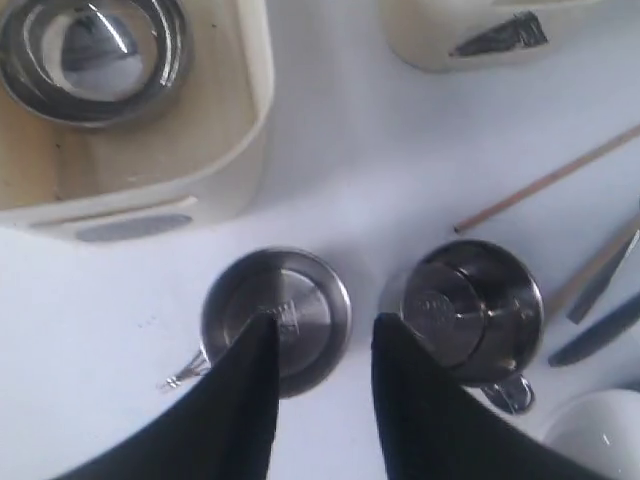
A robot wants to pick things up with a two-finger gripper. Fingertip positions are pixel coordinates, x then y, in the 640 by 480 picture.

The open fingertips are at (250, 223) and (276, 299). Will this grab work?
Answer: Yes

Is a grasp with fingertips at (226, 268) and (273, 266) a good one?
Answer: No

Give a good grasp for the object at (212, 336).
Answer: [[239, 247], [260, 287]]

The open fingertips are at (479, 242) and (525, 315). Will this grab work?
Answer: No

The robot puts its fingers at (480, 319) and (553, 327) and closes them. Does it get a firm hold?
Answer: Yes

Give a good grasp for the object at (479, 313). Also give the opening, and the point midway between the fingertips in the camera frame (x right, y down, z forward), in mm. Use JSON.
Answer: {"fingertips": [[413, 338], [524, 258]], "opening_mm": 90, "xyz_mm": [95, 50, 308]}

